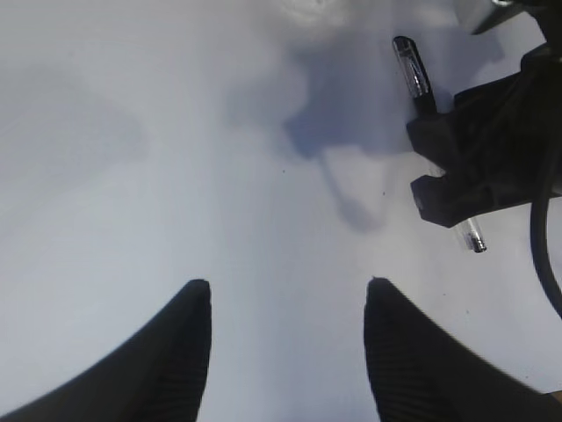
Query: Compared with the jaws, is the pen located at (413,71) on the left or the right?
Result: right
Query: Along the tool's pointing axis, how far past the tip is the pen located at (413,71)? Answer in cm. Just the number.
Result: 17.9
